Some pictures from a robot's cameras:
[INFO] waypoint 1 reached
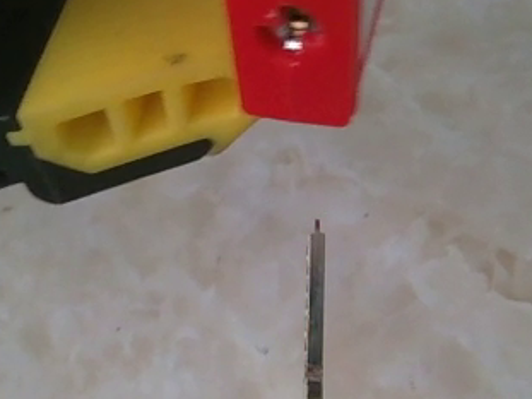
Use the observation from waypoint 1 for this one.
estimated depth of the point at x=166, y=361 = 33.2 cm
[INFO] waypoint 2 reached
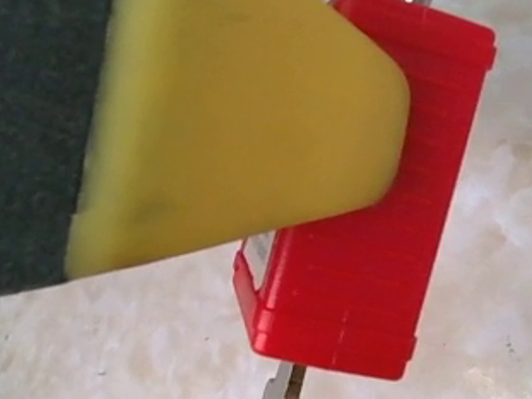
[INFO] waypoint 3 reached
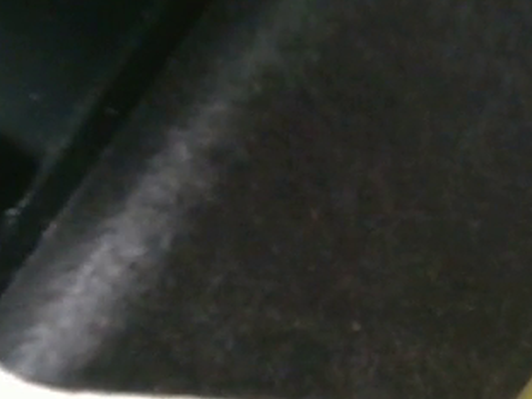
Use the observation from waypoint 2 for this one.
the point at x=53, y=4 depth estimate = 5.5 cm
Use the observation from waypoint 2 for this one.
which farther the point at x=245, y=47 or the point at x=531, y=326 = the point at x=531, y=326
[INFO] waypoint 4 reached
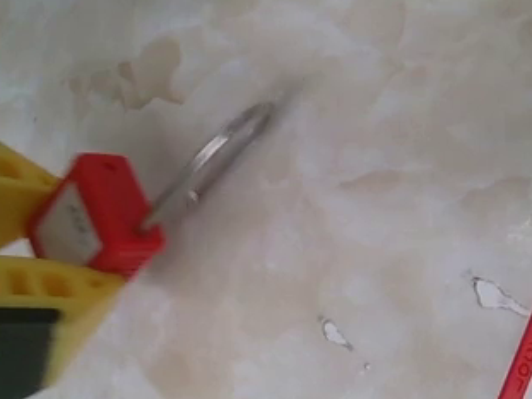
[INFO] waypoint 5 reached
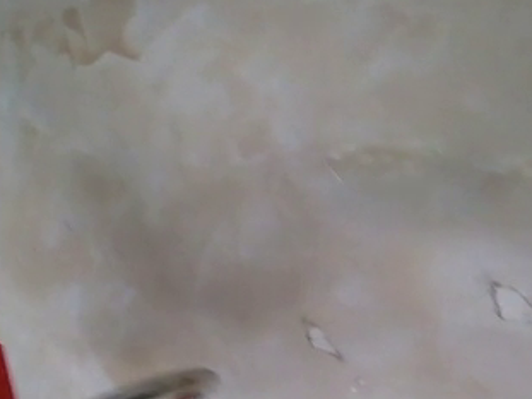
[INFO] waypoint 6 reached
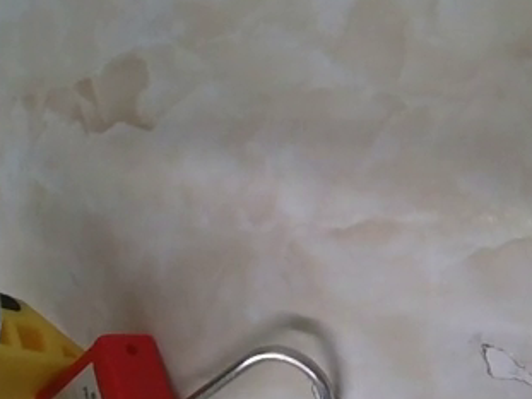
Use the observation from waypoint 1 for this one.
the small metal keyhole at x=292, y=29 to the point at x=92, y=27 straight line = 5.1 cm
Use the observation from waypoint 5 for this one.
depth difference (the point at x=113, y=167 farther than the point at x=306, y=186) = 5.3 cm
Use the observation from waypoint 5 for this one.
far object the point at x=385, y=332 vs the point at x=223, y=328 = the point at x=223, y=328
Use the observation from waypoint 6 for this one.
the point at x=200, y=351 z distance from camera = 21.3 cm
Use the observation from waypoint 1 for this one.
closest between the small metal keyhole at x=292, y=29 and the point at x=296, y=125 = the small metal keyhole at x=292, y=29
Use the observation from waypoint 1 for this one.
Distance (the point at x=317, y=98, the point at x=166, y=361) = 24.8 cm
